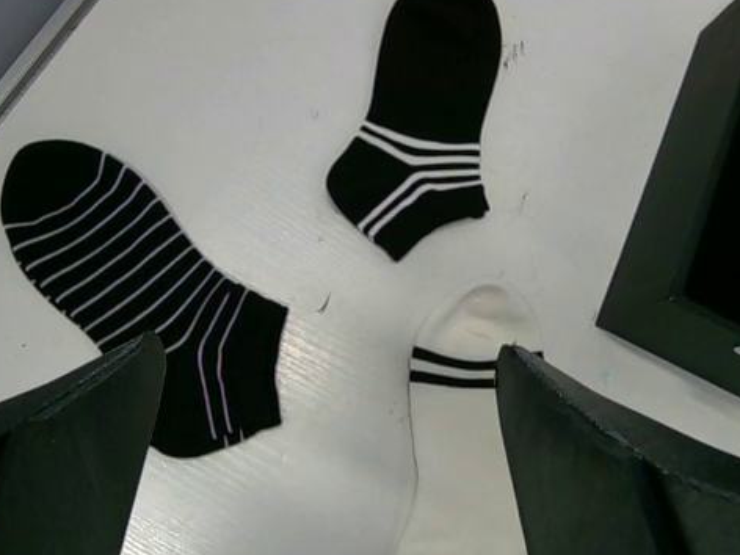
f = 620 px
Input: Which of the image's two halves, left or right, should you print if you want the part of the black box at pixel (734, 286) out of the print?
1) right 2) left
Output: 2)
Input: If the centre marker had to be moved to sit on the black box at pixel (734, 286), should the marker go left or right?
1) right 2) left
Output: 1)
